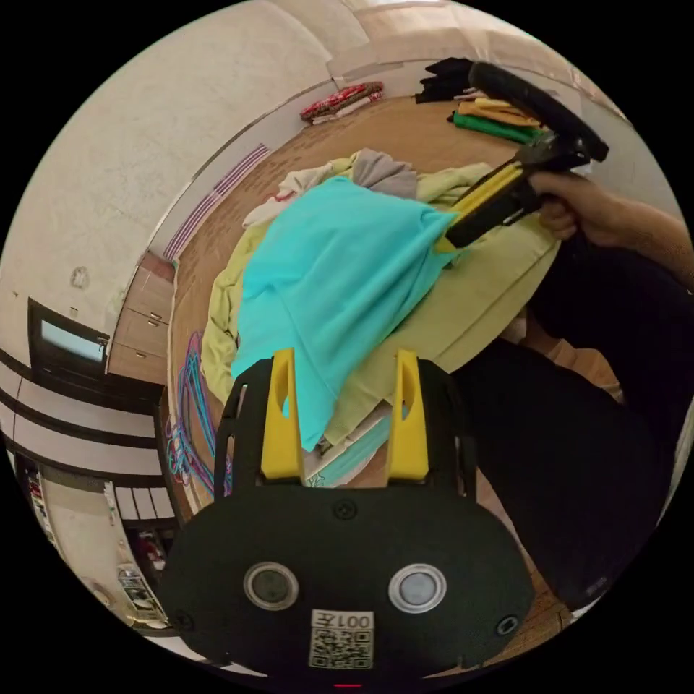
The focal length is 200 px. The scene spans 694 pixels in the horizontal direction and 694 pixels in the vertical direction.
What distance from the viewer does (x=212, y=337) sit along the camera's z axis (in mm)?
506

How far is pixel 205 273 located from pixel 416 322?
3.766 ft

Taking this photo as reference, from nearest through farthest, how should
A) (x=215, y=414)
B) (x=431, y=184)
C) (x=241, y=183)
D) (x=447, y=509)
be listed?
(x=447, y=509) → (x=431, y=184) → (x=215, y=414) → (x=241, y=183)

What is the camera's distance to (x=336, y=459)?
286mm

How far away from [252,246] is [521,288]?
0.721m

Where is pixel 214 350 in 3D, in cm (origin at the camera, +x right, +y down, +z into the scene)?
(-38.4, -0.3, 49.9)

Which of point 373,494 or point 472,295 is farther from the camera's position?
point 472,295

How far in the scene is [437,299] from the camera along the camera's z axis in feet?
0.762

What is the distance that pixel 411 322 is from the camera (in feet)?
0.774

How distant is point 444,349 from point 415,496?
199 millimetres

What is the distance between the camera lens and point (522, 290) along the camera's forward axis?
0.198m

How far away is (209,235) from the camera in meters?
1.159

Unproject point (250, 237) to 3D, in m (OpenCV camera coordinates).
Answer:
(-0.336, -0.385, 0.571)

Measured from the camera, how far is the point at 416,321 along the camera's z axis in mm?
235

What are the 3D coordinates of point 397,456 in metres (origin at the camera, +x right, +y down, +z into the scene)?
(0.017, 0.037, 0.066)

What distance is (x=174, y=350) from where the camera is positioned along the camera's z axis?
0.825 m

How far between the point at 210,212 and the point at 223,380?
6.579ft

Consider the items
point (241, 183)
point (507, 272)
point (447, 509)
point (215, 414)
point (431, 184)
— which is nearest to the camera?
point (447, 509)

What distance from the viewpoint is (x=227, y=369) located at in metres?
0.449

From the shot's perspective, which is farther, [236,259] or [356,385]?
[236,259]

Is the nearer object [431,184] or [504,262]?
[504,262]

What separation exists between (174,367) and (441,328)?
111.3 cm

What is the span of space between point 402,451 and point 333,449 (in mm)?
251
